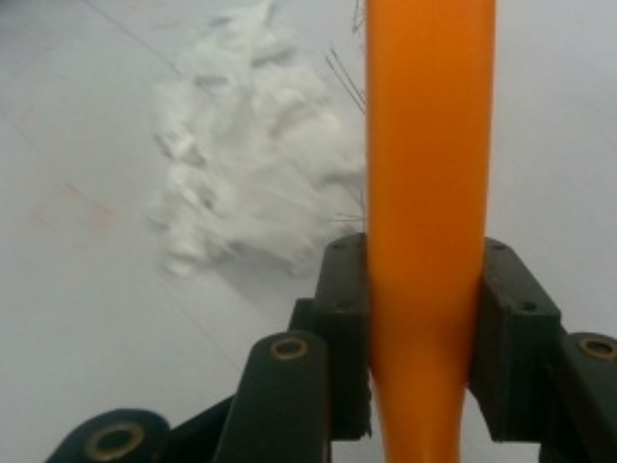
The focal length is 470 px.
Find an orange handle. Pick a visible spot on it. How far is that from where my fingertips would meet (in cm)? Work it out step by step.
Where the fingertips would meet: pixel (410, 274), depth ≈ 11.2 cm
Orange handle: pixel (429, 24), depth ≈ 7.7 cm
Ahead = object depth − fingertip depth = 7.7 − 11.2 = -3.5 cm
Right of the fingertips ≈ 0.0 cm
Down from the fingertips ≈ -4.3 cm
Distance = √(ahead² + right² + down²) = √((-3.5)² + 0.0² + (-4.3)²) = 5.5 cm
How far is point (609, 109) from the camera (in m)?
0.224
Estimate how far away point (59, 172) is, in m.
0.265
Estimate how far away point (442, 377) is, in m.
0.090
